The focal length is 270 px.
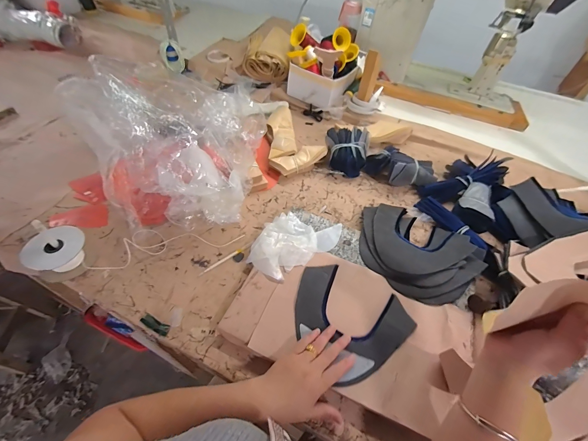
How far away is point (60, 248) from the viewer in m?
0.48

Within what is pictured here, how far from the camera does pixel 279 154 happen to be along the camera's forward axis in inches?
27.29

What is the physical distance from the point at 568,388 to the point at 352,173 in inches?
20.96

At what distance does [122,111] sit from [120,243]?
0.25 m

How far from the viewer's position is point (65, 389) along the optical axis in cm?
100.4

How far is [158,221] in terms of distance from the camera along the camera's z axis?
58.8 cm

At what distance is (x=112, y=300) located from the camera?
0.49 metres

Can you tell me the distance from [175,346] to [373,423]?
32.9cm

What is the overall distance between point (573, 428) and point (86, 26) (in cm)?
172.0

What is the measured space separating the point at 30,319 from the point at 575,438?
1.54 metres

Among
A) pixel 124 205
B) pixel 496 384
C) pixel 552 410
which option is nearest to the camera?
pixel 496 384

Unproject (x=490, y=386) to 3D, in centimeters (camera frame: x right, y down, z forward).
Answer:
(22.8, 19.3, 31.9)

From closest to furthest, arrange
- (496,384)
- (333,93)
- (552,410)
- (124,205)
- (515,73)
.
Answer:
(496,384) → (552,410) → (124,205) → (333,93) → (515,73)

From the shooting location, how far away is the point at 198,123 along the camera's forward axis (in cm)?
53.6

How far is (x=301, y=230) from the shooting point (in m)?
0.57

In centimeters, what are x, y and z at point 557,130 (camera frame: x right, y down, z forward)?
(81.8, -27.9, 85.1)

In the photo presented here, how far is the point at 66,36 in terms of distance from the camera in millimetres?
974

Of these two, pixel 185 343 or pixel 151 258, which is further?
pixel 151 258

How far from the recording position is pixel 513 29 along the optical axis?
0.79m

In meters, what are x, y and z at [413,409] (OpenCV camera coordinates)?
(0.175, 0.277, 0.402)

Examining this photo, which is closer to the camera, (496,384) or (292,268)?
(496,384)

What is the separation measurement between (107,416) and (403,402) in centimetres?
40.0

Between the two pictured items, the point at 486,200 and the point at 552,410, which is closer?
the point at 552,410
